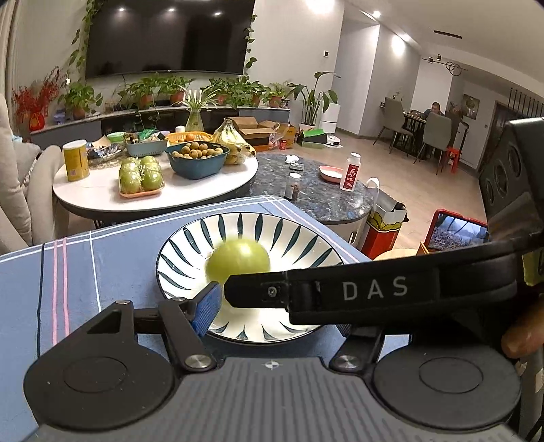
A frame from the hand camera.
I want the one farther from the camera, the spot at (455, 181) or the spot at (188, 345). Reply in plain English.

For the spot at (455, 181) versus the spot at (188, 345), the deeper object is the spot at (455, 181).

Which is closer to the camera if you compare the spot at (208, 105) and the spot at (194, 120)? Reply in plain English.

Comparing the spot at (208, 105) with the spot at (194, 120), the nearer to the camera is the spot at (194, 120).

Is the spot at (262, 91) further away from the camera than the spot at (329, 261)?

yes

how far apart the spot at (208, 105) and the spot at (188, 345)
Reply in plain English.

The vector from the spot at (208, 105) to the spot at (188, 345) has a length of 2.64m.

